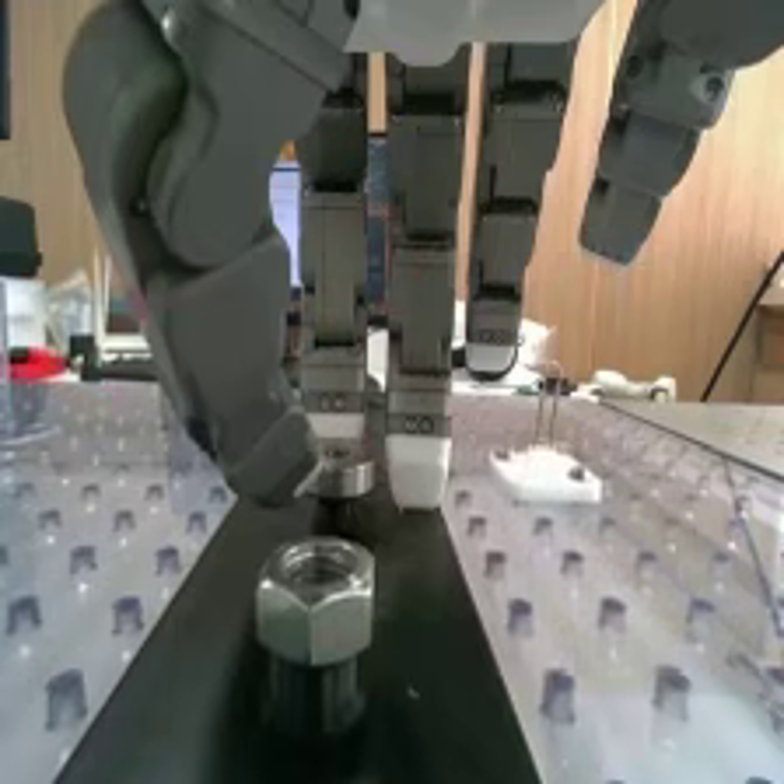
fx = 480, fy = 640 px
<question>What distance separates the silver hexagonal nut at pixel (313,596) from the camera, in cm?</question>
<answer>7.2 cm</answer>
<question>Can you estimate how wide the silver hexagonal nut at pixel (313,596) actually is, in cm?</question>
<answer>1.8 cm</answer>
